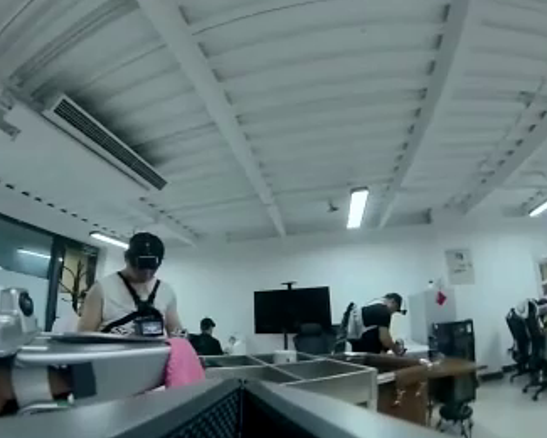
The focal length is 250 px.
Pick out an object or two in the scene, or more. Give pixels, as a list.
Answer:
- cart (330, 374)

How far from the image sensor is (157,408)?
0.208 ft

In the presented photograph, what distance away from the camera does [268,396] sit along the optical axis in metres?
0.084

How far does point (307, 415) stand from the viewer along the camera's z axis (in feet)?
0.230

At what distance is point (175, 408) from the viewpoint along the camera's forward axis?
65 millimetres

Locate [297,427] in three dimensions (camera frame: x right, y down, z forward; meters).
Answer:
(0.009, 0.065, 0.066)

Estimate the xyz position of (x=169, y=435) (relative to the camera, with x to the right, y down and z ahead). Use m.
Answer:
(-0.028, 0.061, 0.054)

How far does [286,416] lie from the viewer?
7.0 centimetres

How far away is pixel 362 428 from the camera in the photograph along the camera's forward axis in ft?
0.201

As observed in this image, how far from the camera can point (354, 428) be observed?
0.062 meters

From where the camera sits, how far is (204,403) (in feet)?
0.236
